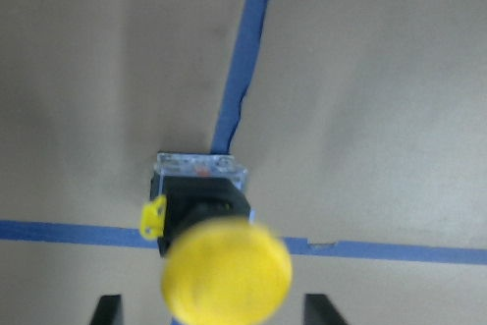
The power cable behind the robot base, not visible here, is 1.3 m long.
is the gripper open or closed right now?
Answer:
Open
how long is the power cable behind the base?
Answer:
1.3 m
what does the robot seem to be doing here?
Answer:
Probably reaching for the yellow-topped object
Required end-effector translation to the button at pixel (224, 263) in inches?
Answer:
Looks like 0.1 in right, 1.1 in up and 1.1 in back.
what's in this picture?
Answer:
A blurry view looking down at a rounded yellow-topped object with a black body, standing on a grey surface marked with blue tape lines.
